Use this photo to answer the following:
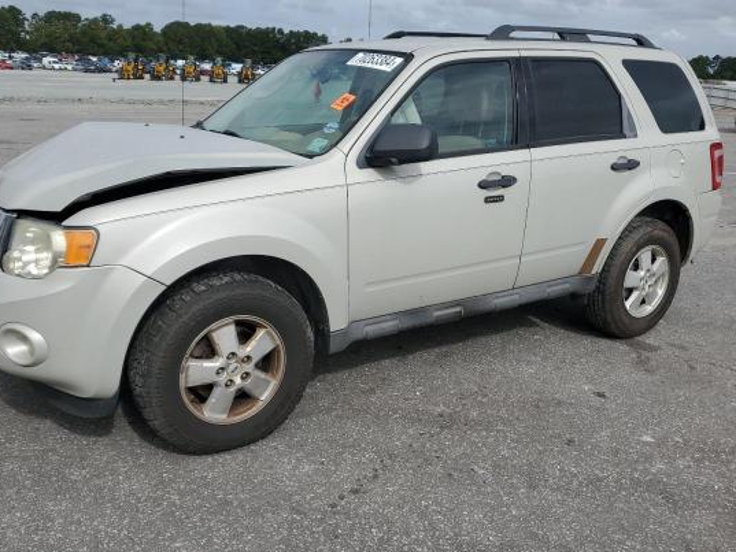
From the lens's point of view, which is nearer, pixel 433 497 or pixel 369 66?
pixel 433 497

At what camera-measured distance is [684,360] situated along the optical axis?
15.3ft

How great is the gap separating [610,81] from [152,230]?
9.74 ft

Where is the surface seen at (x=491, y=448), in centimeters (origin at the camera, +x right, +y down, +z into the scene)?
(54, 76, 347)

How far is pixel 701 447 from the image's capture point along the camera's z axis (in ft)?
11.8

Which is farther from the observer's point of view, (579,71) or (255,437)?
(579,71)

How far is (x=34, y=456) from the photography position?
10.4ft

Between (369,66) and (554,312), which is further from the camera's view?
(554,312)

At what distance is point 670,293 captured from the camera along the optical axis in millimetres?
5025

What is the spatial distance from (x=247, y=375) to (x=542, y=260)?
1.86 m

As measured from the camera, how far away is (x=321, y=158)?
11.4 ft

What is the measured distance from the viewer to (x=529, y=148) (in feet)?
13.6

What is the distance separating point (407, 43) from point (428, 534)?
8.26 ft

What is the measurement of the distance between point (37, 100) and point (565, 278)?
26108mm

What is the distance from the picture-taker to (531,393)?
407cm

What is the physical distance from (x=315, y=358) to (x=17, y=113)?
19.2 m

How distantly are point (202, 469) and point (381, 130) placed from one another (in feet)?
5.44

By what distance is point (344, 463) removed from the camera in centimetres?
328

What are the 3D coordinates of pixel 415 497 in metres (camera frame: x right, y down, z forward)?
(0.19, 0.87, 3.06)

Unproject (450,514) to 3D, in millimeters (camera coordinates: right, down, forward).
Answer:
(309, 899, 2962)

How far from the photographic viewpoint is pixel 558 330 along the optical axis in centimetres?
504

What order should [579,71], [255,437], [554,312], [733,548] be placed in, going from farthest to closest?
[554,312], [579,71], [255,437], [733,548]

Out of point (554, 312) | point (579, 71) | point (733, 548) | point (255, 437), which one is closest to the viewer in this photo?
point (733, 548)
